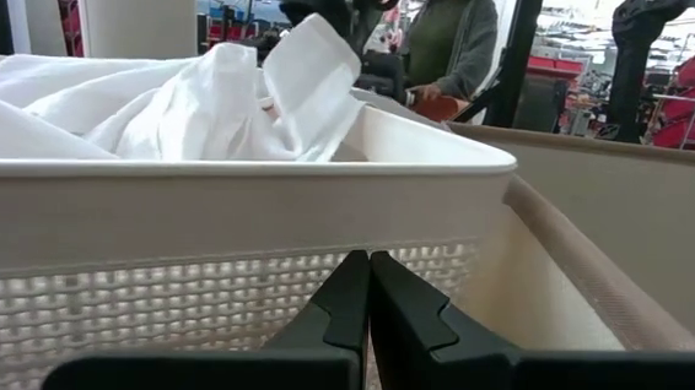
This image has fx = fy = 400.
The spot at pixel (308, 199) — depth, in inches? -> The spot at pixel (308, 199) sits about 4.6 in away.
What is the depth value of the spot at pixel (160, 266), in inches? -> It's 4.3 in away.
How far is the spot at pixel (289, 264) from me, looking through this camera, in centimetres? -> Roughly 12.4 cm.
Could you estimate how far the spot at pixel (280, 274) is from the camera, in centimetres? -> Its depth is about 12.4 cm.
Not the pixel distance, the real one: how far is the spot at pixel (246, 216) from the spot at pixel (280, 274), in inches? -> Somewhere around 0.9 in.
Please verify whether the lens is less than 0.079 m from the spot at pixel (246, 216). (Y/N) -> N.
